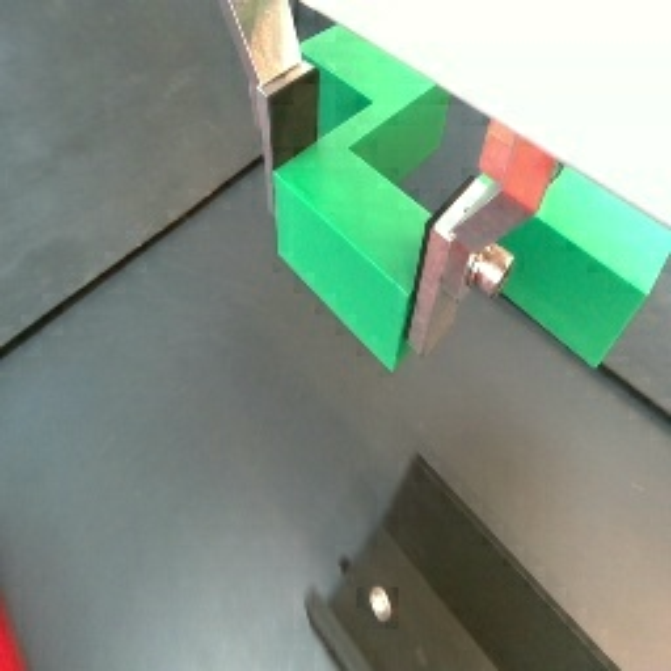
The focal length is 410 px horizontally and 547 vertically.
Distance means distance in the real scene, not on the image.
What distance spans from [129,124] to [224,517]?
0.265m

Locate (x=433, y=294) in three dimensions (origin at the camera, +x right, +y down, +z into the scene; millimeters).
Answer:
(31, -9, 118)

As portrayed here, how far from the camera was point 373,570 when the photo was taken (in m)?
0.231

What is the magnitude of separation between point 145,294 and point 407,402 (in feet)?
0.735

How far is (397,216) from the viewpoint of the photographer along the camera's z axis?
0.472 ft

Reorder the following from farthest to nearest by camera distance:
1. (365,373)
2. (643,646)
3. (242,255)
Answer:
(242,255) > (365,373) > (643,646)

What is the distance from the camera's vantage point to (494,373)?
11.67 inches

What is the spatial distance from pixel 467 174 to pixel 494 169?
262mm

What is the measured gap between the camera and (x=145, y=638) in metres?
0.224

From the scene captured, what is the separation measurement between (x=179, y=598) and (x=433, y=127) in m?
0.238

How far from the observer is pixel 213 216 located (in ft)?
1.267

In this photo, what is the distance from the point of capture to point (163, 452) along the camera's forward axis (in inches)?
10.85

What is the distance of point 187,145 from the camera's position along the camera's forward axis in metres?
0.378

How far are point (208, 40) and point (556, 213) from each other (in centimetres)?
35.4

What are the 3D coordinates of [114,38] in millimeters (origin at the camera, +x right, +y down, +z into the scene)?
(-180, -190, 343)

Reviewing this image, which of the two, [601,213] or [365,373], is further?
[365,373]

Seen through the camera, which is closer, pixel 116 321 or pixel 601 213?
pixel 601 213

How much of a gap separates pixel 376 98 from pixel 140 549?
0.231 m

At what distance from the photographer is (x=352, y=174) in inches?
6.07

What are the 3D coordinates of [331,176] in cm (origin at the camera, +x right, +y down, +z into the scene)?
(0.1, -4.5, 15.3)

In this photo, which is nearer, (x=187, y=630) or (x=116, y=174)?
(x=187, y=630)

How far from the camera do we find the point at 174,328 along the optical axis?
32.4 cm

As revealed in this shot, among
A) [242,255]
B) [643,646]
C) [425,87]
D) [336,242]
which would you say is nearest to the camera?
[336,242]
